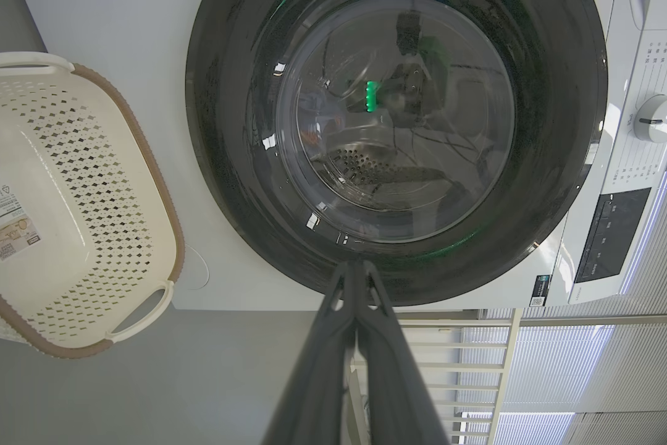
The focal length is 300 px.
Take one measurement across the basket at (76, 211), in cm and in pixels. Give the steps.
True size ≈ 29.2 cm
Edges: (76, 65), (76, 357)
Size in pixels = 357 − 65 = 292 px
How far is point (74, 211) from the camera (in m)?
0.397
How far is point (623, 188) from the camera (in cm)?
36.4
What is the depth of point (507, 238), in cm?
37.1
